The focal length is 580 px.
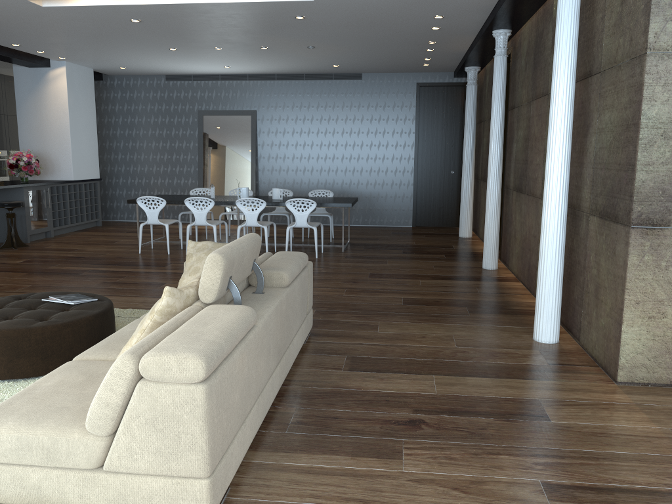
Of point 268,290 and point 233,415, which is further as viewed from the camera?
point 268,290

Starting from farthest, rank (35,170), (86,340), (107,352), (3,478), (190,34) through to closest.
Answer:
(35,170) > (190,34) > (86,340) > (107,352) > (3,478)

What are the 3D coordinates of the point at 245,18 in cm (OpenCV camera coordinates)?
(-106, -275, 687)

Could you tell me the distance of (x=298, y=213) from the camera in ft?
26.3

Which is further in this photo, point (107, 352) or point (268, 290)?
point (268, 290)

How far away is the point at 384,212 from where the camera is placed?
462 inches

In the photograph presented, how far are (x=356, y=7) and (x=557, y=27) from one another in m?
2.75

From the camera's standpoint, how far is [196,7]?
6358 mm

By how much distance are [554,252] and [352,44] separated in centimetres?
523

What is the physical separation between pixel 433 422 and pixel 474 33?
237 inches

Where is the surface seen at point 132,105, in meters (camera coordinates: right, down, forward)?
(-4.18, -3.01, 11.95)

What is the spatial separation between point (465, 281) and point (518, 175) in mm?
1444

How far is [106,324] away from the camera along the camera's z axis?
401 cm

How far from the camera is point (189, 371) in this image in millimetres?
2112

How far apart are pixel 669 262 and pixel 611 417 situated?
1030 mm

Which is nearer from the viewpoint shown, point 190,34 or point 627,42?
point 627,42

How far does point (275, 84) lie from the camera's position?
11567 mm

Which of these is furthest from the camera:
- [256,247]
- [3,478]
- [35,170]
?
[35,170]

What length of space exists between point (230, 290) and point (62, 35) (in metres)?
6.62

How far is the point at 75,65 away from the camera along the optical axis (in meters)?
10.4

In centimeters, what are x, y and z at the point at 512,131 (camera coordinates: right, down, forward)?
(223, -152, 737)

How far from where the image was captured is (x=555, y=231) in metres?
4.33

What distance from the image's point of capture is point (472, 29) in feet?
24.3
